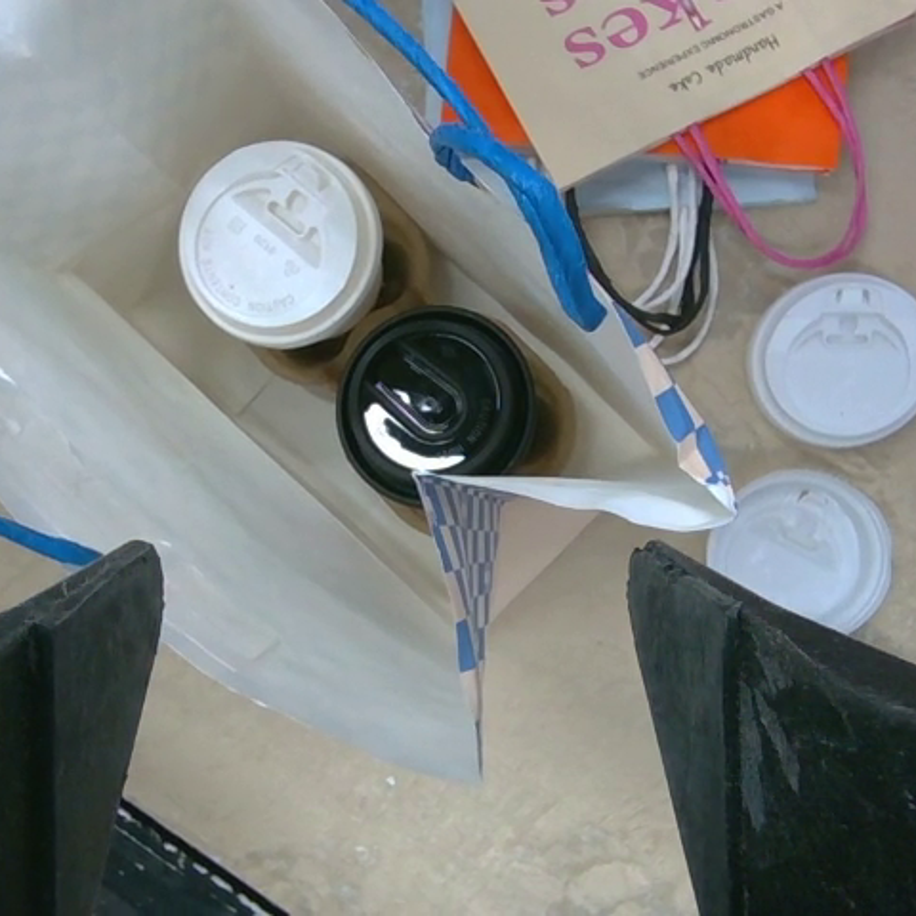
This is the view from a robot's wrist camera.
The real width of the white-lidded cup seen at 283,220 is roughly 9 centimeters.
The range from the camera to the white-lidded cup seen at 283,220 is 35 centimeters.
Given the black lid seen at 436,401 and the paper bag seen at 621,71, the farther one from the lens is the paper bag.
